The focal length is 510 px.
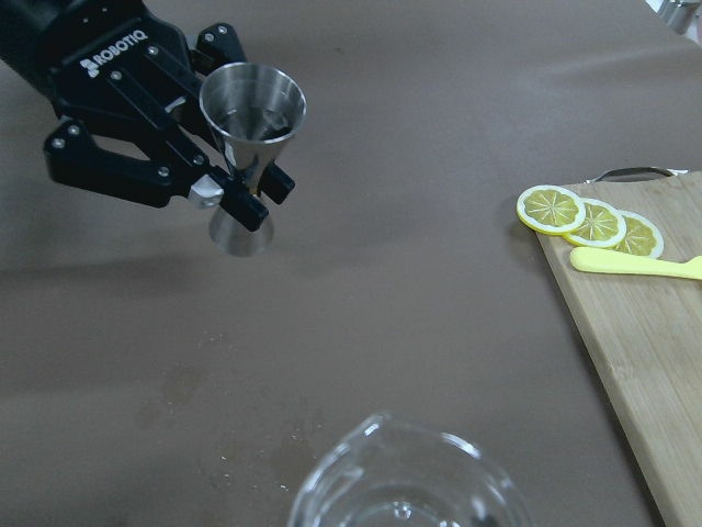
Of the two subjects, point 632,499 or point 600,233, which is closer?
point 632,499

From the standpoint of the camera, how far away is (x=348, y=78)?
1.953 ft

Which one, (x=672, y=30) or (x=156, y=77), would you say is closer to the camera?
(x=156, y=77)

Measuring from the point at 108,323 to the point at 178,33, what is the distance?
9.43 inches

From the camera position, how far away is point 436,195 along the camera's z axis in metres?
0.49

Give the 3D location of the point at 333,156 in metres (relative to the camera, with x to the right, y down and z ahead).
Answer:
(-0.019, -0.108, 0.521)

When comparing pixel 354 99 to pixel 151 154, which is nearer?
pixel 151 154

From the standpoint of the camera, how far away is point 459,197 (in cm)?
49.3

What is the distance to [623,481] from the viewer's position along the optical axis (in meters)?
0.35

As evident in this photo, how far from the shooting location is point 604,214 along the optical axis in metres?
0.45

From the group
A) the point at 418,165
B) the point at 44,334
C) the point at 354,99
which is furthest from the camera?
the point at 354,99

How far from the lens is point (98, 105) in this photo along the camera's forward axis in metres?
0.25

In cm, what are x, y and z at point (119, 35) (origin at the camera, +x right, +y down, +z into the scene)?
(-12.3, -11.9, 26.7)

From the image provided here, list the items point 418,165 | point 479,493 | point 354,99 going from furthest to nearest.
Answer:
point 354,99 > point 418,165 > point 479,493

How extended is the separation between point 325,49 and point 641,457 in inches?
21.17

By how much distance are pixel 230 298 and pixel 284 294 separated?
45 millimetres

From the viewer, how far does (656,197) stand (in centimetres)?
47.5

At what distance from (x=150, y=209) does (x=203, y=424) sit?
216 millimetres

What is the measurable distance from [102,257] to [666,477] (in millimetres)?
463

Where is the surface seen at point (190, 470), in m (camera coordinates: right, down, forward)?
(-0.110, 0.142, 0.345)

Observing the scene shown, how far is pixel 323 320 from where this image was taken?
16.26 inches

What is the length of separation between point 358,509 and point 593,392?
0.20 metres

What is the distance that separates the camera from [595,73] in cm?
61.3
